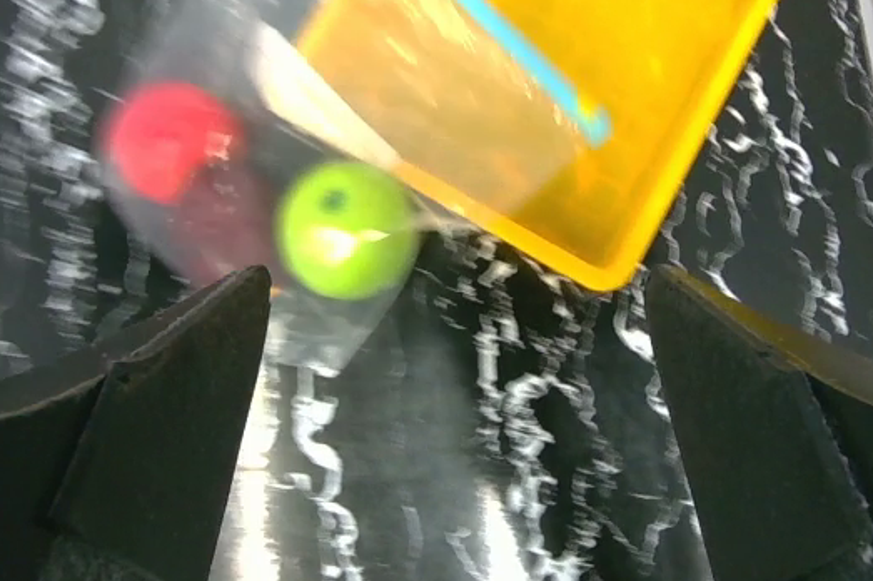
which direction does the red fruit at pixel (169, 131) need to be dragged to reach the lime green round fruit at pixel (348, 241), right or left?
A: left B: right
B

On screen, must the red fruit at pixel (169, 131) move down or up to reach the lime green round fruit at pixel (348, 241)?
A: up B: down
B

